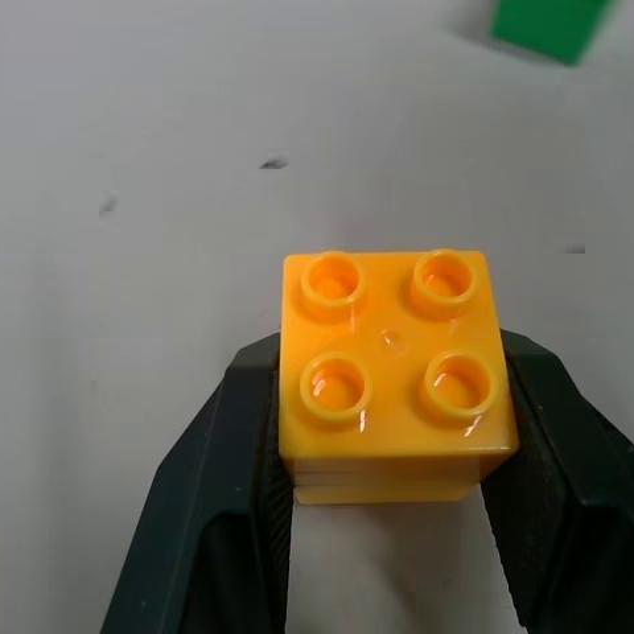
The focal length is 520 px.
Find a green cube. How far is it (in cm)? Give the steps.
Position in the image: (559, 29)
Opposite edges: (492, 32), (595, 32)
Size in pixels = 595 - 492 = 103 px
Physical size: about 3.1 cm
Distance = focal length * physical size / size in pixels = 520 * 3.1 / 103 = 15.7 cm
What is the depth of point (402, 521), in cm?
9.4
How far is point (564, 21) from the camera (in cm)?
14.6
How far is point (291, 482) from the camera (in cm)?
7.9
